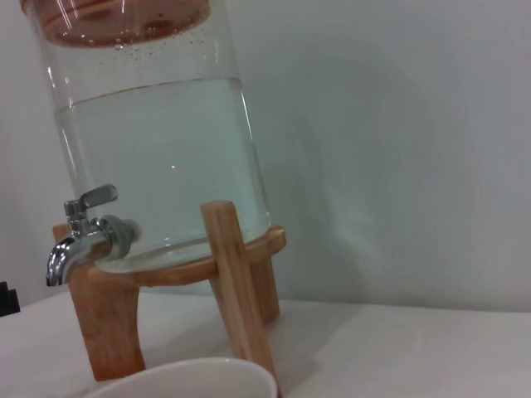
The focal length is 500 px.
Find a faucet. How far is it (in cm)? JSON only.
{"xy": [105, 238], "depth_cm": 35.6}
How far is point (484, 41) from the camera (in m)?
0.389
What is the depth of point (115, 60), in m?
0.348
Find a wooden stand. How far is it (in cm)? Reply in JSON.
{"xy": [238, 269], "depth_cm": 33.6}
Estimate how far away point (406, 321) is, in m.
0.451
